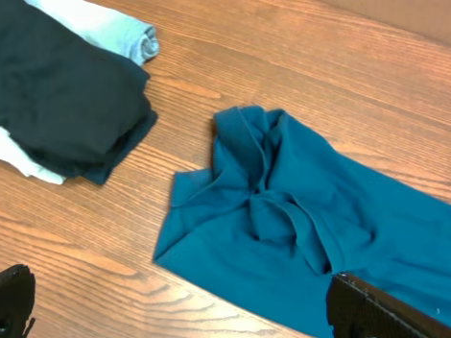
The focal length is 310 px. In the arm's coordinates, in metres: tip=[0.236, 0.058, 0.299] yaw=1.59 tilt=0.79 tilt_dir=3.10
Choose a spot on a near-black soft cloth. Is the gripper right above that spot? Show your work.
Near-black soft cloth: at (49, 86)
Going straight down, the gripper lands at: (165, 282)
Offset right in the picture ~ -0.150 m
Offset up in the picture ~ 0.222 m
Picture right, in the arm's axes = (cos(yaw), sin(yaw)) = (cos(1.59), sin(1.59)) = (-0.019, 1.000)
Picture up, in the arm's axes = (-sin(yaw), cos(yaw)) = (-1.000, -0.019)
Move = offset right * picture right + offset up * picture up = -0.150 * (-0.019, 1.000) + 0.222 * (-1.000, -0.019) = (-0.219, -0.154) m
New position = tip + move = (0.236, 0.058) + (-0.219, -0.154) = (0.017, -0.096) m
Distance to move = sqrt((-0.219)**2 + (-0.154)**2) = 0.268 m
Lined up (within 0.02 m)? 0.268 >= 0.02, so no
